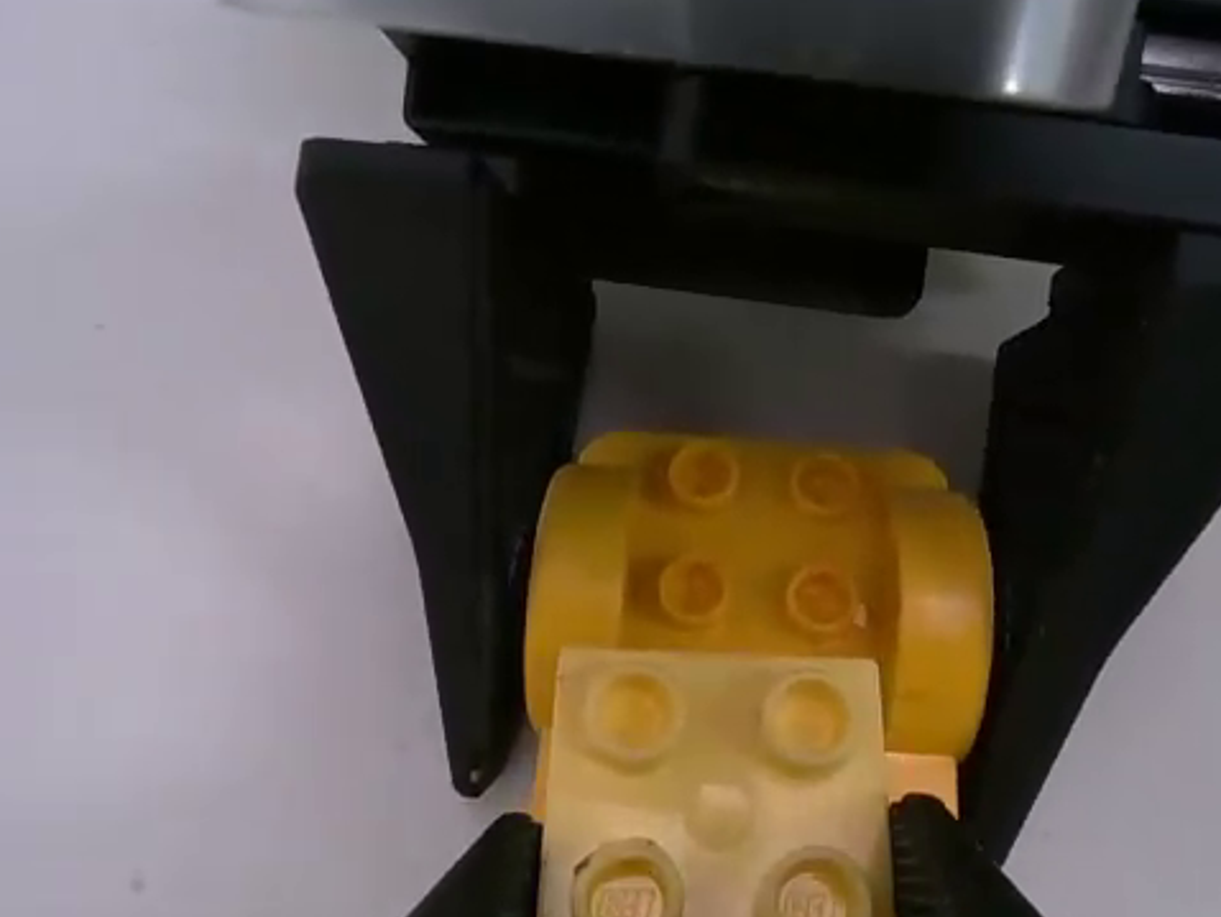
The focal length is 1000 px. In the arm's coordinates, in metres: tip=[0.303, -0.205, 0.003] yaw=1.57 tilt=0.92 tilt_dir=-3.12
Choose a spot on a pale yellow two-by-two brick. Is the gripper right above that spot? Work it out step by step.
Pale yellow two-by-two brick: pixel (716, 813)
Going straight down, the gripper lands at: (716, 864)
Error right in the image ≈ 0.001 m
Error up in the image ≈ 0.004 m
Image right, in the arm's axes = (cos(yaw), sin(yaw)) = (cos(1.57), sin(1.57)) = (0.001, 1.000)
Image up, in the arm's axes = (-sin(yaw), cos(yaw)) = (-1.000, 0.001)
Move = error right × image right + error up × image up = 0.001 × (0.001, 1.000) + 0.004 × (-1.000, 0.001) = (-0.004, 0.001) m
New position = tip + move = (0.303, -0.205) + (-0.004, 0.001) = (0.299, -0.204) m
Length of the move = √((-0.004)² + 0.001²) = 0.004 m
Lined up (within 0.02 m)? 0.004 < 0.02, so yes
